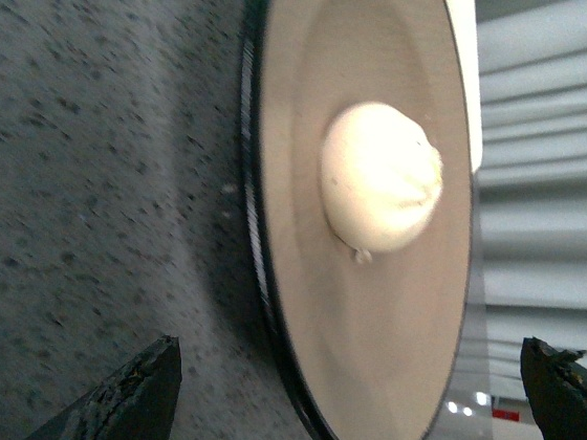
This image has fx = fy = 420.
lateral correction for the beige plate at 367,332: right
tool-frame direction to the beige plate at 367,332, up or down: down
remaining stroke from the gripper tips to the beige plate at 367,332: 7 cm
